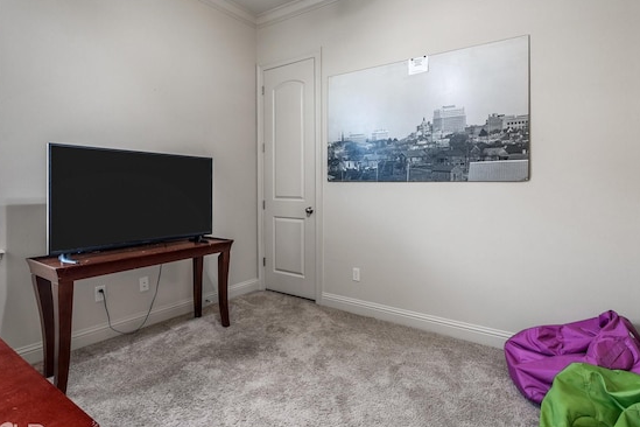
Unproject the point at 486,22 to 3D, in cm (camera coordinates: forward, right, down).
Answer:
(234, 117, -133)

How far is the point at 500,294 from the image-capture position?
7.87ft

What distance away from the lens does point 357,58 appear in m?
2.99

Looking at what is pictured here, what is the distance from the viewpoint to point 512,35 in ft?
7.37

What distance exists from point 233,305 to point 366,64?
2.48m

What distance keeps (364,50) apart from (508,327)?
95.9 inches

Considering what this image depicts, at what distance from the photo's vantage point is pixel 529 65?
2.19 meters

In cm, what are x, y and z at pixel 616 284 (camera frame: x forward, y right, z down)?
(201, 177, 42)

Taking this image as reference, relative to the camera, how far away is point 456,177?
2.52 meters

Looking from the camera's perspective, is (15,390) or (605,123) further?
(605,123)

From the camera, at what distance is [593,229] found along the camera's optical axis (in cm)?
205

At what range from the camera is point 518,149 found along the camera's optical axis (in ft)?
7.38

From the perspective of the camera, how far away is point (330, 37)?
3155mm

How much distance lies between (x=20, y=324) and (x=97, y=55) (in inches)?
73.0

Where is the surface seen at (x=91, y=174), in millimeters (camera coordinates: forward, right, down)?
(2202, -1386, -241)

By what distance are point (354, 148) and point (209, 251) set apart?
4.80 feet

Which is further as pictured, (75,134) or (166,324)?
(166,324)

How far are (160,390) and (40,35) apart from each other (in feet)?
7.55

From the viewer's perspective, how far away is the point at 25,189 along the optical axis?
228cm

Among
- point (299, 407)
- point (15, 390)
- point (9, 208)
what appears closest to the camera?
point (15, 390)

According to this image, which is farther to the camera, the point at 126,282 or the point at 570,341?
the point at 126,282

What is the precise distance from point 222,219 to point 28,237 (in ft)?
4.69

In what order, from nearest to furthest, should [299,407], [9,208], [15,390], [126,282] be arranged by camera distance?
[15,390], [299,407], [9,208], [126,282]
